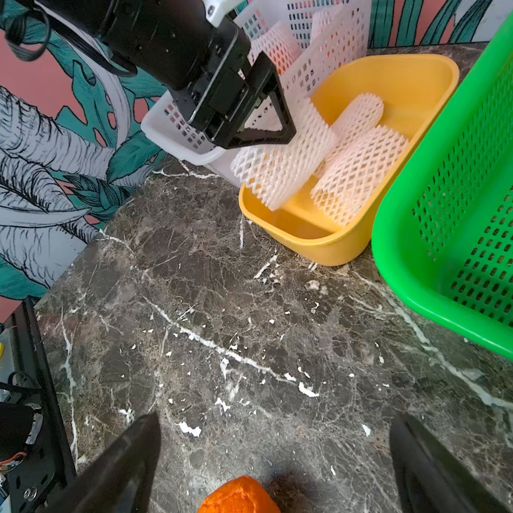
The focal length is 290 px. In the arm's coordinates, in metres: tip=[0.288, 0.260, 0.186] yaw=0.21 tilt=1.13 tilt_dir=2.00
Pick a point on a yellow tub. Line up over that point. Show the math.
Yellow tub: pixel (414, 82)
Where the gripper would land: (366, 462)
Error right in the picture ~ 0.126 m
Error up in the picture ~ 0.340 m
Picture right, in the arm's axes = (cos(yaw), sin(yaw)) = (cos(0.21), sin(0.21)) = (0.978, 0.208)
Picture up, in the arm's axes = (-sin(yaw), cos(yaw)) = (-0.208, 0.978)
Move = error right * picture right + error up * picture up = 0.126 * (0.978, 0.208) + 0.340 * (-0.208, 0.978) = (0.053, 0.359) m
Goal = tip + move = (0.288, 0.260) + (0.053, 0.359) = (0.341, 0.619) m
Distance to move = sqrt(0.053**2 + 0.359**2) = 0.363 m
Lined up before the move (within 0.02 m)? 0.363 >= 0.02, so no
